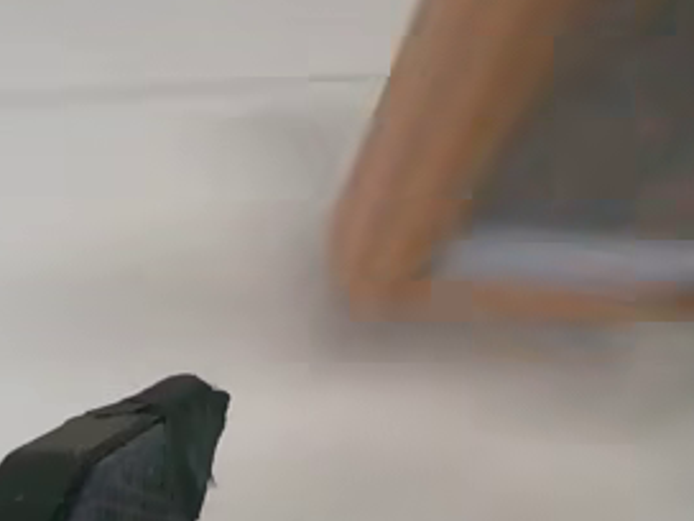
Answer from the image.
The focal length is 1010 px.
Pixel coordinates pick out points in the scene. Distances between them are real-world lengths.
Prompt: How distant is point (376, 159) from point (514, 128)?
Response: 2.9 cm

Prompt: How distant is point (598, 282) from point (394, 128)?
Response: 7.9 cm

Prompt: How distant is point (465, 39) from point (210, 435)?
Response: 9.5 cm

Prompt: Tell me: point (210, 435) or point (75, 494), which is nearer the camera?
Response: point (75, 494)

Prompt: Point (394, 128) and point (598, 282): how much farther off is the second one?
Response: 4.9 cm

